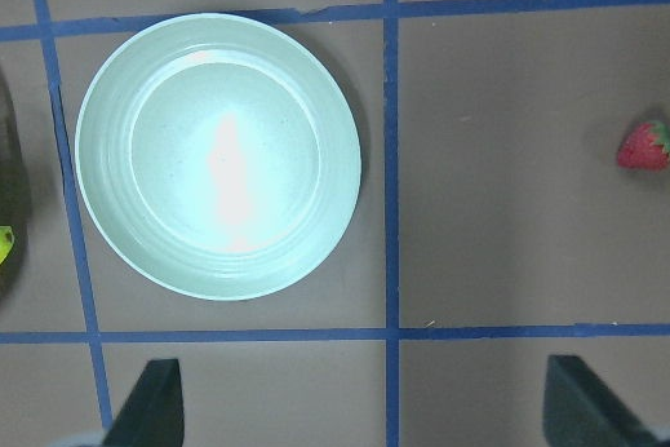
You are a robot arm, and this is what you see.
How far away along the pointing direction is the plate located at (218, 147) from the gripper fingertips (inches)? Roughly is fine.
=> 11 inches.
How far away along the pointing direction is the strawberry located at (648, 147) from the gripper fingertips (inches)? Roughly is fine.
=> 10 inches.
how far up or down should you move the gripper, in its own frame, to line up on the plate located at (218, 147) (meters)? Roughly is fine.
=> 0.04 meters up.
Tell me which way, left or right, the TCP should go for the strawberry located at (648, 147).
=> Right.
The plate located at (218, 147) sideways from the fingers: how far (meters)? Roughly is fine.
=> 0.09 meters to the left.
